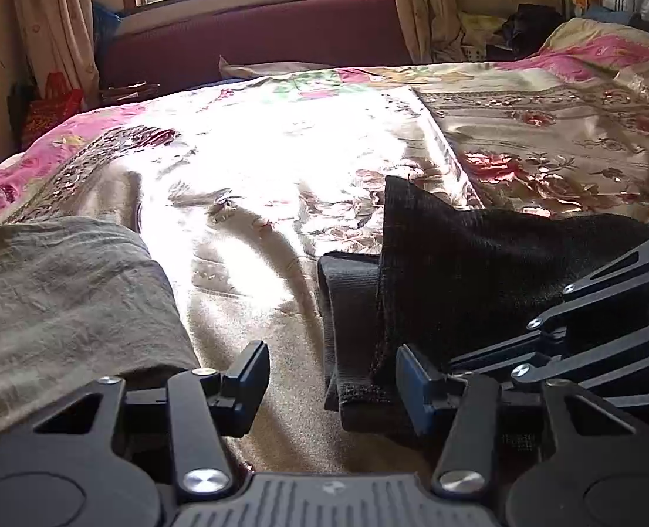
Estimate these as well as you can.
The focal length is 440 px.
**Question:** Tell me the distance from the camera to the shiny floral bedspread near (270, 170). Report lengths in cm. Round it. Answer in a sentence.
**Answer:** The shiny floral bedspread near (270, 170) sits about 52 cm away.

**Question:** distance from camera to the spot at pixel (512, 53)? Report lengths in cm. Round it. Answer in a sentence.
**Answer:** The spot at pixel (512, 53) sits about 150 cm away.

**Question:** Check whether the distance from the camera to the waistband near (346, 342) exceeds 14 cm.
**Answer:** yes

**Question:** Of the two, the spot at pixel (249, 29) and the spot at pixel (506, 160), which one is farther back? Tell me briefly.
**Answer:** Probably the spot at pixel (249, 29).

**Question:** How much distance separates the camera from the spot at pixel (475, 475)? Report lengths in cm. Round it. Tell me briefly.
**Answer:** About 6 cm from the camera.

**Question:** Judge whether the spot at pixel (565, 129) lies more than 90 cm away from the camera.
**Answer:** no

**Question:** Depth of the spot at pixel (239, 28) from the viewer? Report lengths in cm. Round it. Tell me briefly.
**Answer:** 195 cm.

